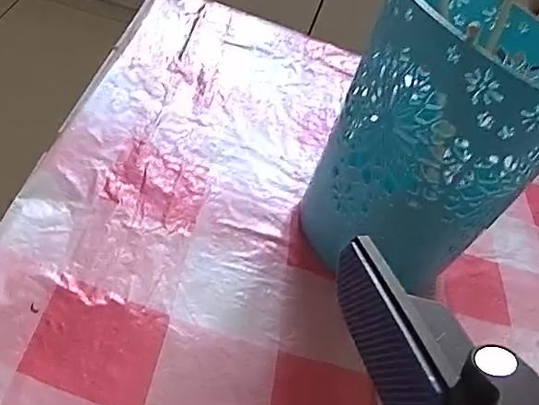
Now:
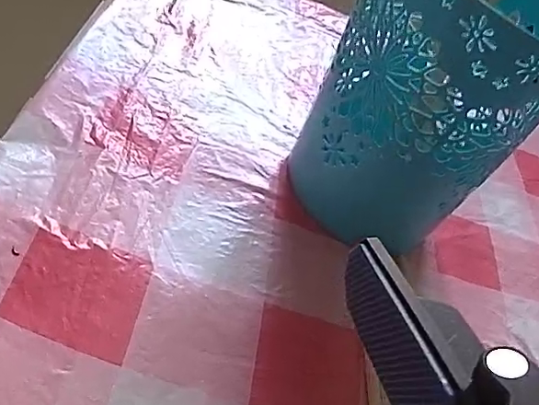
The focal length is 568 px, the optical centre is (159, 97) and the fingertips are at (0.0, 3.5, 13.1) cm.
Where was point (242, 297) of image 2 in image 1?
[256, 346]
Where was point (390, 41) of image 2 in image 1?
[398, 95]
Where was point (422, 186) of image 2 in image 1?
[432, 231]
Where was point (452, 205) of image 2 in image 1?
[461, 247]
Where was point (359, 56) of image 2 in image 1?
[367, 107]
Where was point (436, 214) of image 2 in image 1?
[446, 257]
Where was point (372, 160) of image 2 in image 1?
[382, 208]
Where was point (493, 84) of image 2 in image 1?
[499, 134]
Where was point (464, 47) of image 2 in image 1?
[469, 100]
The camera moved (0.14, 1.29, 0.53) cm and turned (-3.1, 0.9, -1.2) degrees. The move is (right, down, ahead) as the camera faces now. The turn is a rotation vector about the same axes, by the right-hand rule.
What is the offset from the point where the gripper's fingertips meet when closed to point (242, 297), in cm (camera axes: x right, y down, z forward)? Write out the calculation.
In image 1: (256, 346)
Lens distortion: too large to triangulate
Depth by eye ≈ 25.4 cm
Right of the camera ≈ 3.9 cm
Down from the camera ≈ 9.4 cm
Offset = (right, down, depth) - fingertips = (3.9, 9.4, 25.4) - (0.0, 3.5, 13.1) = (3.9, 5.9, 12.3) cm
If I closed now, would that point be between the fingertips? no
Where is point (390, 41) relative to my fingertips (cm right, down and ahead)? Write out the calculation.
In image 1: (398, 95)
Lens distortion: too large to triangulate
Depth by eye ≈ 24.4 cm
Right of the camera ≈ 10.6 cm
Down from the camera ≈ -2.5 cm
Offset = (right, down, depth) - fingertips = (10.6, -2.5, 24.4) - (0.0, 3.5, 13.1) = (10.6, -6.0, 11.3) cm
If I closed now, would that point be between the fingertips? no
